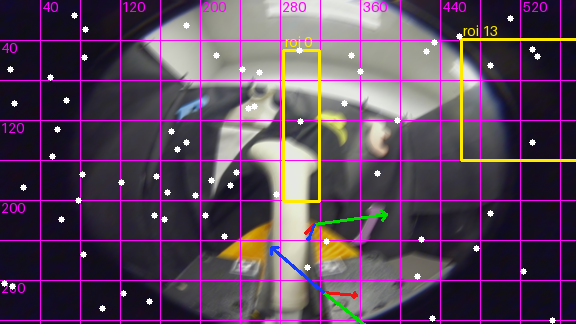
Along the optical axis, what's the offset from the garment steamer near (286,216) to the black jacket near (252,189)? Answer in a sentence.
The black jacket near (252,189) sits deeper in the scene than the garment steamer near (286,216), by 98 millimetres.
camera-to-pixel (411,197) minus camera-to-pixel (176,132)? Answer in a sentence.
The extra depth of pixel (411,197) over pixel (176,132) is 429 millimetres.
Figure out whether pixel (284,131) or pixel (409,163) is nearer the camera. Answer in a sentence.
Depth-wise, of pixel (409,163) and pixel (284,131), the nearer is pixel (284,131).
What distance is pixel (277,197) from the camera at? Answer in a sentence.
Along the camera's viewing axis, pixel (277,197) is 125 millimetres out.
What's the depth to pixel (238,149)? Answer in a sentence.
Relative to the camera, pixel (238,149) sits at a depth of 237 millimetres.
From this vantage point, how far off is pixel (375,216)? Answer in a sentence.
In camera coordinates, pixel (375,216) has a depth of 679 millimetres.
